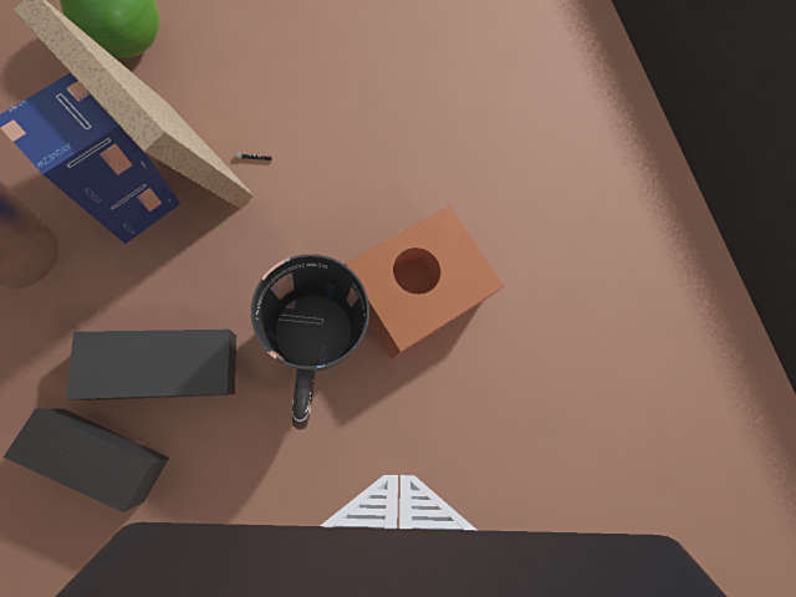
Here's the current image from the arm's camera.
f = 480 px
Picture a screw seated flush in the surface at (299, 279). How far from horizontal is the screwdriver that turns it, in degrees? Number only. 5
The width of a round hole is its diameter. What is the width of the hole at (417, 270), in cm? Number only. 3.5
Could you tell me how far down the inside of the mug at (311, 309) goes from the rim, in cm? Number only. 7.9
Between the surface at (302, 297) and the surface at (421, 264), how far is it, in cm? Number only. 9.5
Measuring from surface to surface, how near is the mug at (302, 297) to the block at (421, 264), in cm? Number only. 0.6
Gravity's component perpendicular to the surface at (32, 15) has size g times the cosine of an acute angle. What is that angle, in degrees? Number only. 16
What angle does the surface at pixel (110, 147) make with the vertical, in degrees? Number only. 0
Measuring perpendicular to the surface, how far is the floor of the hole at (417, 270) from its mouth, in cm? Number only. 3.4
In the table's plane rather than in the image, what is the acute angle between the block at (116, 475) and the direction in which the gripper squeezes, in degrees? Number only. 24
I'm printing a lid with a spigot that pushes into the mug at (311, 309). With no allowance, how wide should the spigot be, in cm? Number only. 6.7
